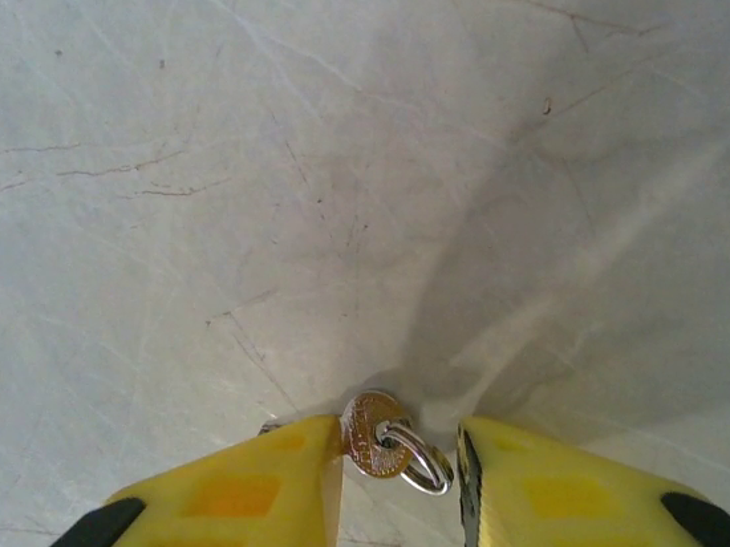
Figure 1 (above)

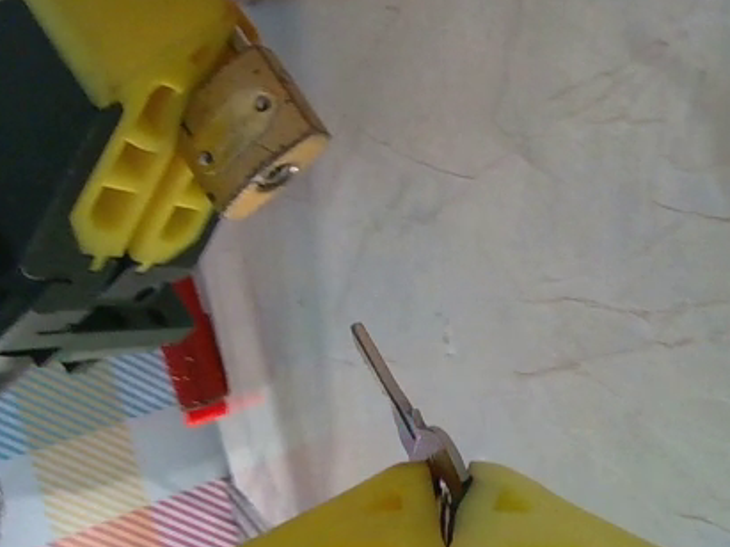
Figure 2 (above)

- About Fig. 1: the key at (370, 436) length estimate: 2.1 cm
